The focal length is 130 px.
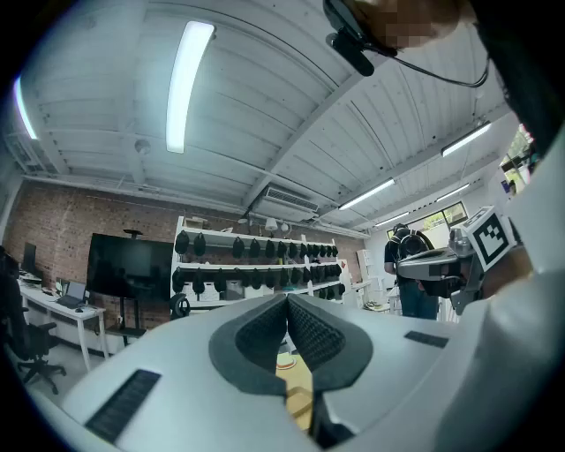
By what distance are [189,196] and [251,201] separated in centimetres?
112.9

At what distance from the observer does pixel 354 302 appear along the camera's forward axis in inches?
111.34

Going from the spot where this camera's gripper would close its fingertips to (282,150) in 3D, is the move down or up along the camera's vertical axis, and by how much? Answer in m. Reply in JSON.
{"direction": "up", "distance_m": 1.091}

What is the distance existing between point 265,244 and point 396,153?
2.752 metres

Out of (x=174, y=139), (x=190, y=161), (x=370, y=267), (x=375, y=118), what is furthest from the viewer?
(x=370, y=267)

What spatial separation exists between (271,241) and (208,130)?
171.5cm

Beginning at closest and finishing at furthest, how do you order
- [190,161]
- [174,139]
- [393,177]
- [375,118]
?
1. [174,139]
2. [375,118]
3. [190,161]
4. [393,177]

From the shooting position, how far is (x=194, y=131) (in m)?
1.242

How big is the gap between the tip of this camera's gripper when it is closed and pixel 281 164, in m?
1.902

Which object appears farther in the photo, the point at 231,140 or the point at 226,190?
the point at 226,190

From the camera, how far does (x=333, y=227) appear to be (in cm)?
371.6

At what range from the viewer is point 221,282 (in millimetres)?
1368

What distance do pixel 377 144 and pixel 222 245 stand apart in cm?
300.5

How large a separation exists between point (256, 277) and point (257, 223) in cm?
137.9

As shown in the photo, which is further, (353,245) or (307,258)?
(353,245)

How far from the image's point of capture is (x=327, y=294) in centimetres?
233.0

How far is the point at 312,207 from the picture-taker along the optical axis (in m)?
2.780

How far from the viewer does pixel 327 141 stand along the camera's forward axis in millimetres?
1632

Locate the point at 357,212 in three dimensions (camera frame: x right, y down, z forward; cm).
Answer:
(222.5, -45.7, 380.9)

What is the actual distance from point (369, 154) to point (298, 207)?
1.594 metres

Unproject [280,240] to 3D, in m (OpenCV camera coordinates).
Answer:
(-0.071, 0.216, 2.123)

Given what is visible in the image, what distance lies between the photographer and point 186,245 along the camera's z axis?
4.260 ft

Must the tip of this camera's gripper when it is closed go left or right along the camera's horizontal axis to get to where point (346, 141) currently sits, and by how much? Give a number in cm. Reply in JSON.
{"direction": "right", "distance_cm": 87.4}

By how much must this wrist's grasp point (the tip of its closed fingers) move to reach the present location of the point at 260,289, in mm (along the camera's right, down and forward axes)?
(-319, 757, 1528)

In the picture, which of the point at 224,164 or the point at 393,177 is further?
the point at 393,177

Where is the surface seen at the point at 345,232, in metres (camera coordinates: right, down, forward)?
(2.068, 0.187, 4.309)

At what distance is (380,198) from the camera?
3.099m
